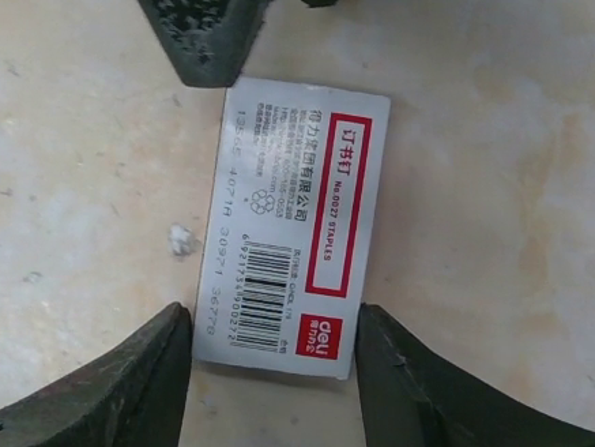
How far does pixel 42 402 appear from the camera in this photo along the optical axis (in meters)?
0.084

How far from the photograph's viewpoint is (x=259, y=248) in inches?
5.73

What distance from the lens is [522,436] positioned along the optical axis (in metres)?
0.068

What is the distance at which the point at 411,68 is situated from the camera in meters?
0.153

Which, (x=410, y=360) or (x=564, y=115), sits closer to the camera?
(x=410, y=360)

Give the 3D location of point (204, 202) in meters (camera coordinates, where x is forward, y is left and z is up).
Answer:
(0.151, 0.024, 0.005)

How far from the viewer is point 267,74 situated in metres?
0.151

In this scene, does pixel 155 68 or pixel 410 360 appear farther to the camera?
pixel 155 68

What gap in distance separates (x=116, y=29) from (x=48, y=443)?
0.375 feet

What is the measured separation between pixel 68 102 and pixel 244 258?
0.196 feet

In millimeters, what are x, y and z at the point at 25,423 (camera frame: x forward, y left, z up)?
(75, 35, -26)

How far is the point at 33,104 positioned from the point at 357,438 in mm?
120

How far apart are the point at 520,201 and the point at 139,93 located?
0.102m

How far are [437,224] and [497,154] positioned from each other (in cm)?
2.4

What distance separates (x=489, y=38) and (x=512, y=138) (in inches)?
1.04

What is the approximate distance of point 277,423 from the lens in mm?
152

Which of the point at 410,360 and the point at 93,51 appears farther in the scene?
the point at 93,51

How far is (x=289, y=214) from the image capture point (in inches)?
5.73

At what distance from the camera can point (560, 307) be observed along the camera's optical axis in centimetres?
15.5

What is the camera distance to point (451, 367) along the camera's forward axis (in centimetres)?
10.0

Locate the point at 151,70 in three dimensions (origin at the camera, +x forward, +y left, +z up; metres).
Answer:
(0.150, 0.037, 0.039)
